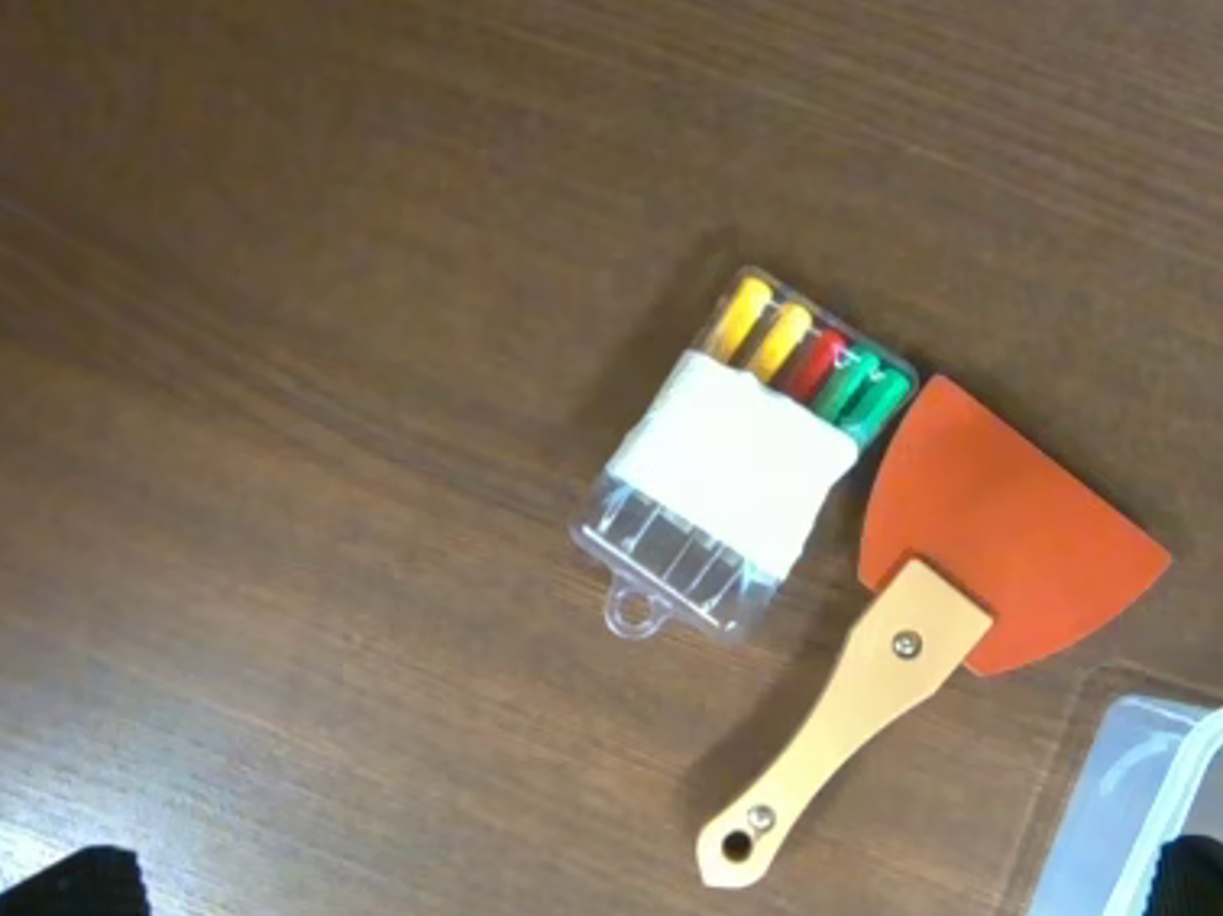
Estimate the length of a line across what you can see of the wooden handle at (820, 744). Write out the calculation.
Real span ≈ 12.9 cm
Edges: (703, 882), (953, 589)
Apparent span = sqrt((953 - 703)^2 + (882 - 589)^2) = 385 px
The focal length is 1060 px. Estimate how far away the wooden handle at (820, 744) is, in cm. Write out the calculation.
Distance = focal length * real span / apparent span = 1060 * 12.9 / 385 = 35.5 cm
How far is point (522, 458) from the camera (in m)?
0.380
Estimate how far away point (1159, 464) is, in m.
0.356
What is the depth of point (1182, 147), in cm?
35.8
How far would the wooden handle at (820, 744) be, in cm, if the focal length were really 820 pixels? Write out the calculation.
Distance = focal length * real span / apparent span = 820 * 12.9 / 385 = 27.5 cm
